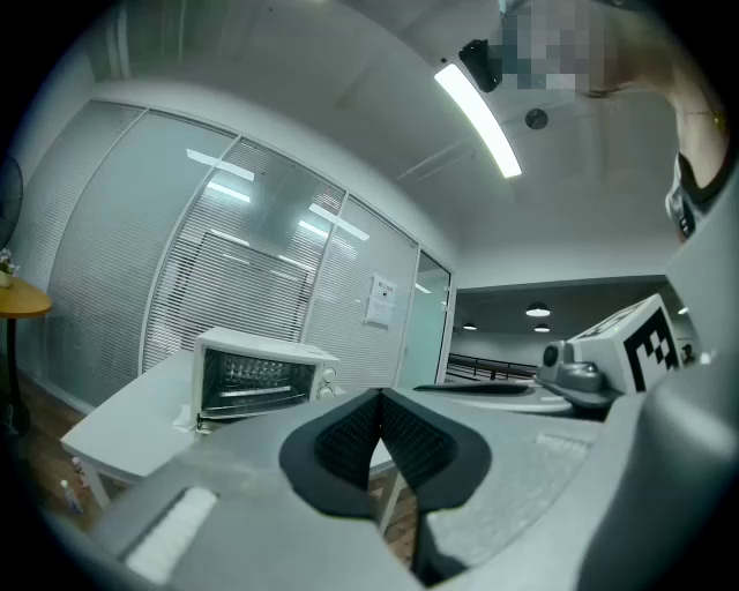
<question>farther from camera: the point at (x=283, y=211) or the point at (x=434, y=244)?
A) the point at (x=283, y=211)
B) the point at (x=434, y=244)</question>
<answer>B</answer>
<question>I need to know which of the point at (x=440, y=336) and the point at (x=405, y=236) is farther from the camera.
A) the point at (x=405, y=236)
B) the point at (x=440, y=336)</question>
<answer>B</answer>
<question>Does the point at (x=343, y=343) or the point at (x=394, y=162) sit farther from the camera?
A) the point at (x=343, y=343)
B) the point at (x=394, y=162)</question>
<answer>B</answer>
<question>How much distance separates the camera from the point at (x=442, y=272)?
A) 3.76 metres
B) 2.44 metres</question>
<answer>B</answer>
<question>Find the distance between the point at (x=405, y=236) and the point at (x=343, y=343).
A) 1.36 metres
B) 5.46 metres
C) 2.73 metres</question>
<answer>A</answer>
